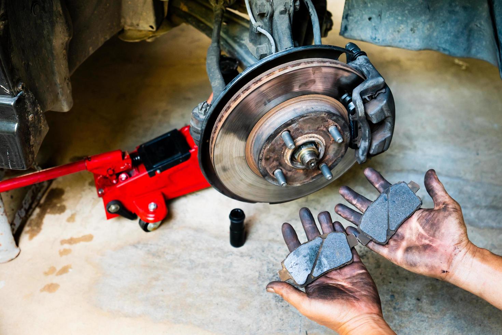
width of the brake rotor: 11.1 inches
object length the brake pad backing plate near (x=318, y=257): 5.2 inches
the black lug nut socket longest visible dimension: 2.7 inches
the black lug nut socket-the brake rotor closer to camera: the brake rotor
